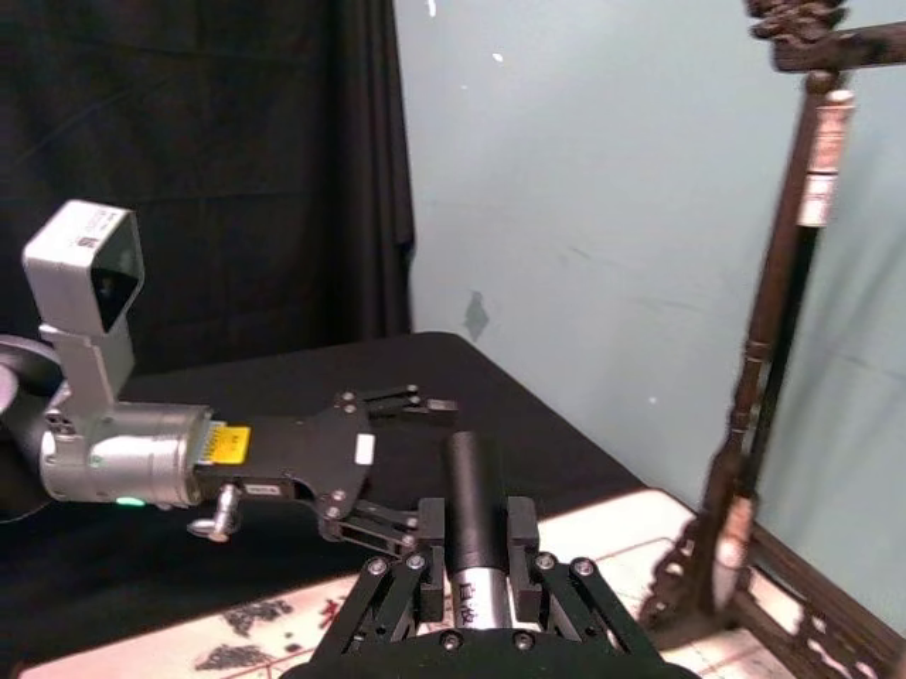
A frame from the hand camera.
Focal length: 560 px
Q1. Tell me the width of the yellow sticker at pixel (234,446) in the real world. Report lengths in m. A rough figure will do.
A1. 0.02

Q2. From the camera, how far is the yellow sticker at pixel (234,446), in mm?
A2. 308

